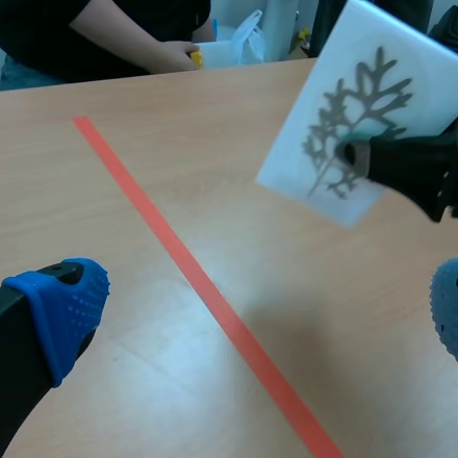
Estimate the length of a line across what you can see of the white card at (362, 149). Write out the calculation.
True size: about 13.4 cm
Endpoints: (328, 216), (422, 34)
Size in the image = sqrt((422 - 328)^2 + (216 - 34)^2) = 205 px
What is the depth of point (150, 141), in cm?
52.2
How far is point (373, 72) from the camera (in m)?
0.239
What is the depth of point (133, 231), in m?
0.414
